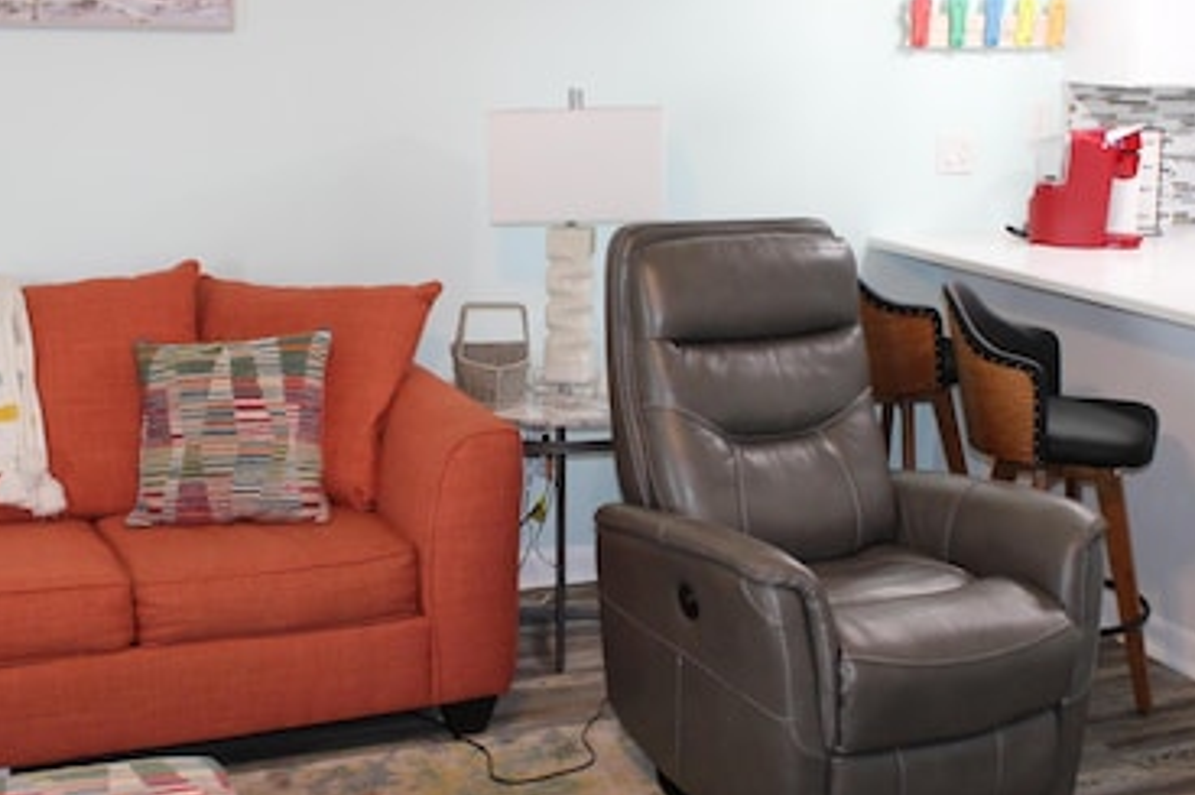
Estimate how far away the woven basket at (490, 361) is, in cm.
415.2
